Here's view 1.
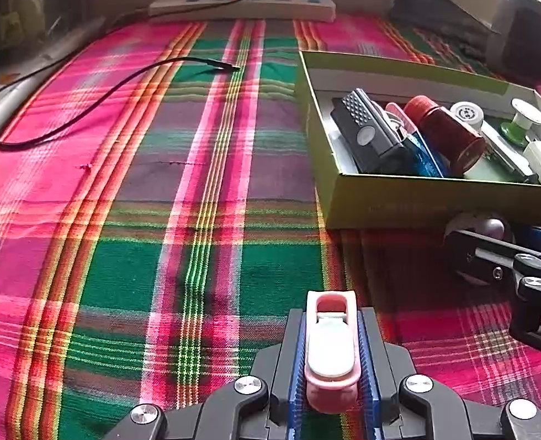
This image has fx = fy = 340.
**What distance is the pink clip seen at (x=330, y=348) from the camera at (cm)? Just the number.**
9.5

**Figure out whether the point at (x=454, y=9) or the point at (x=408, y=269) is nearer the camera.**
point at (x=408, y=269)

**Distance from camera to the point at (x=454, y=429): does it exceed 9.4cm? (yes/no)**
No.

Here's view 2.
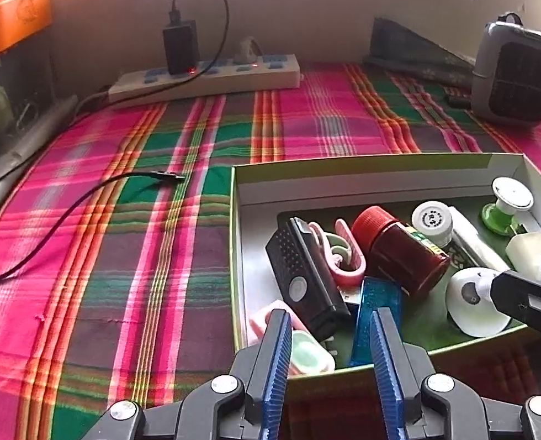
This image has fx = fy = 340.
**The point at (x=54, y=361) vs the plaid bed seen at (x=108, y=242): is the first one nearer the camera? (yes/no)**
Yes.

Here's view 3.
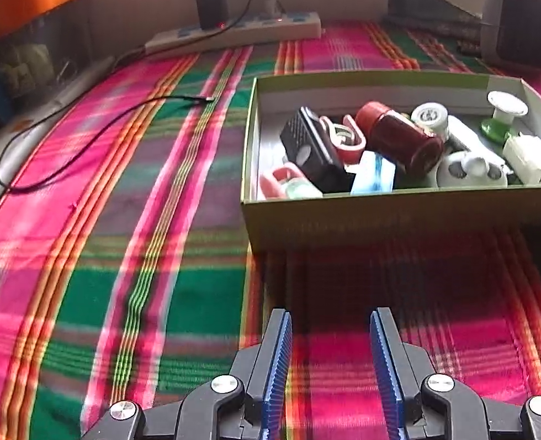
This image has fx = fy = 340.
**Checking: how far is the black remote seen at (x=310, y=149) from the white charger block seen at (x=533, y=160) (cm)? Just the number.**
15.2

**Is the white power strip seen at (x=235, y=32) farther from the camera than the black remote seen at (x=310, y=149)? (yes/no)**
Yes.

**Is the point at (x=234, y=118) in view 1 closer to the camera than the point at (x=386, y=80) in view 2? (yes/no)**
Yes.

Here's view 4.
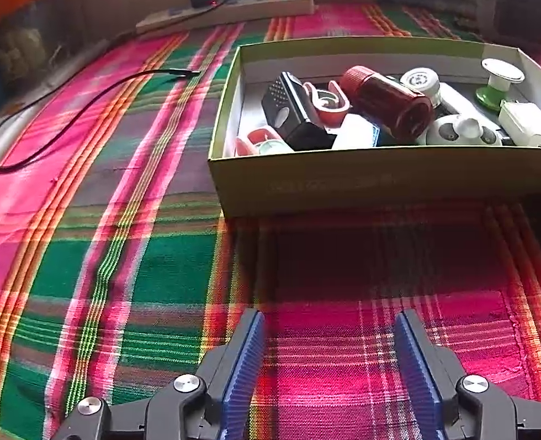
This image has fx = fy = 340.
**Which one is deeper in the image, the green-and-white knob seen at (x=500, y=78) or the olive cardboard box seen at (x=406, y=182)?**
green-and-white knob

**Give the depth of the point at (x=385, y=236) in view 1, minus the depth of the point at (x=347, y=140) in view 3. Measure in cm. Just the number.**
-4.7

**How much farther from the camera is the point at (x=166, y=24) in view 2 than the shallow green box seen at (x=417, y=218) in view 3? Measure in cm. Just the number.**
28.9

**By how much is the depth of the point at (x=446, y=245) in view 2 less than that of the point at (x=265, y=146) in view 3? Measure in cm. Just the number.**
3.2

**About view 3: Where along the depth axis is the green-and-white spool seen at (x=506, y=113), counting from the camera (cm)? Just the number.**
20.3

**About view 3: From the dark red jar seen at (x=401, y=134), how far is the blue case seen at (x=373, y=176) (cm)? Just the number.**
3.3

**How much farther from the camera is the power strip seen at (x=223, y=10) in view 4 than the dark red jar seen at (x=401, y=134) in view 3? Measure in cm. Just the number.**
21.5

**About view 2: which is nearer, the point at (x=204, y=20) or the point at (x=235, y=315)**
point at (x=235, y=315)

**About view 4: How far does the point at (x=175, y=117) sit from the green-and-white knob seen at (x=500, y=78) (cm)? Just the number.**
24.2

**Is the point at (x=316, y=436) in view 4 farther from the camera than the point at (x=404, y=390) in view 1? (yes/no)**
Yes.

